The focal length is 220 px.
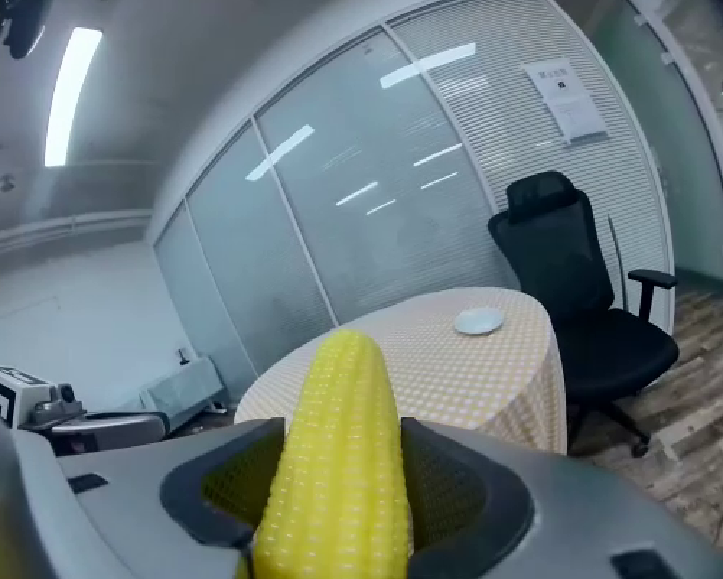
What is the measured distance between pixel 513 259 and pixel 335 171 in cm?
104.6

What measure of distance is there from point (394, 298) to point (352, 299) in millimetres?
264

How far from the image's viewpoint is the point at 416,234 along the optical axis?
116.8 centimetres

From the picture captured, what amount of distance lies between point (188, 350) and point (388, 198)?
2868mm

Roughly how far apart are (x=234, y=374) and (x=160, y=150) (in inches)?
104.32

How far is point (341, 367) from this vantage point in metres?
0.103

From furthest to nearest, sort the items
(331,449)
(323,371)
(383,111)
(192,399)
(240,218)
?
(192,399) → (240,218) → (383,111) → (323,371) → (331,449)

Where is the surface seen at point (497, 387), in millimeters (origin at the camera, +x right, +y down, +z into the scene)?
(213, 146, 293)

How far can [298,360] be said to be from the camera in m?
0.834

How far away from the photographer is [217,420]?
6.360 feet

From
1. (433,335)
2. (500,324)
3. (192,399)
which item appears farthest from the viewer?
(192,399)

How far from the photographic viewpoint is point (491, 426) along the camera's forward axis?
0.244m

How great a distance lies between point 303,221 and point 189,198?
4.453ft

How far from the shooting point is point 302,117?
1.203 meters

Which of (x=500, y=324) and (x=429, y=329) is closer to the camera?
(x=500, y=324)

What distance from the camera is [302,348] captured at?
99.2cm

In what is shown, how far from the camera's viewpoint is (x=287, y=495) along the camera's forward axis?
2.39 inches

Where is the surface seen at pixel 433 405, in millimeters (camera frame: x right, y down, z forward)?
(119, 182, 316)

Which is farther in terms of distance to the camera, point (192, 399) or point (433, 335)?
point (192, 399)

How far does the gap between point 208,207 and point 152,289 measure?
1.483 m

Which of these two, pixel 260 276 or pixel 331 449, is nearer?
pixel 331 449

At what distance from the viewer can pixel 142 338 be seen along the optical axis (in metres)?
1.807

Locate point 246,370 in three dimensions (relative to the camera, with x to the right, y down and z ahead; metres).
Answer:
(-1.146, 0.794, 1.903)
